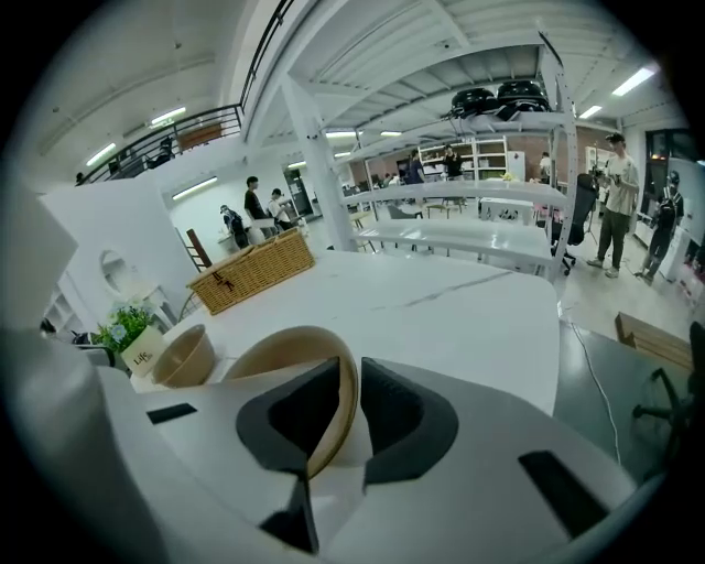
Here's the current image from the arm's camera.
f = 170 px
The spot at pixel (485, 223) has a depth from the camera of 1.3 m.
The spot at pixel (327, 326) has a depth from the camera of 0.2 m.
The spot at pixel (208, 246) has a depth from the camera of 3.4 m.
The spot at pixel (212, 184) has a depth from the camera of 3.1 m.
The spot at pixel (279, 137) has a depth from the camera of 3.0 m.
